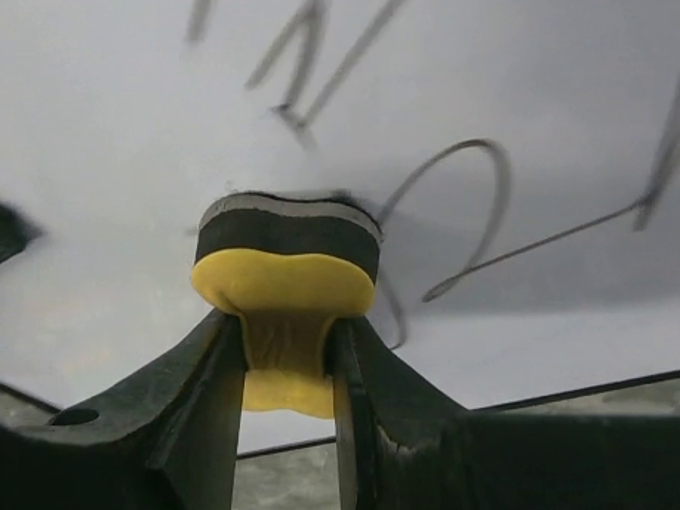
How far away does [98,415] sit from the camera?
0.074 m

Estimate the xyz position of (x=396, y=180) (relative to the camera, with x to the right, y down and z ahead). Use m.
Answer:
(0.012, -0.016, 0.126)

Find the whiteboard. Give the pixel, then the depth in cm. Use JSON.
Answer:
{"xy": [46, 64], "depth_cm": 9.6}

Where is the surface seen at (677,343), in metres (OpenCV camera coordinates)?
(0.107, 0.028, 0.190)

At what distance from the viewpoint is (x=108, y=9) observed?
0.295 feet

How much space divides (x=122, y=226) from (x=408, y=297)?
0.255 feet

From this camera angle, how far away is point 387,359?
0.104 metres

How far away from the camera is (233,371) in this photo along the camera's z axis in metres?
0.118

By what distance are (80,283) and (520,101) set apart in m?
0.114

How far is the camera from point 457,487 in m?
0.039

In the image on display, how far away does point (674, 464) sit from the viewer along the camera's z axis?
34 mm

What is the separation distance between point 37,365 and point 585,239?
166 mm

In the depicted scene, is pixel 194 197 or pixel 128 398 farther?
pixel 194 197

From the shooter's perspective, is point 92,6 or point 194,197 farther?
point 194,197

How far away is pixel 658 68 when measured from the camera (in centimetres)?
10.8

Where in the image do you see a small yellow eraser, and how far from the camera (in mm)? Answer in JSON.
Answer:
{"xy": [283, 279], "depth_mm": 115}

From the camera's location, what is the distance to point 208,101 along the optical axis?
10.6 centimetres

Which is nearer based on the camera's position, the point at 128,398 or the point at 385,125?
the point at 128,398

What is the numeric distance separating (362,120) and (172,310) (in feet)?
0.261
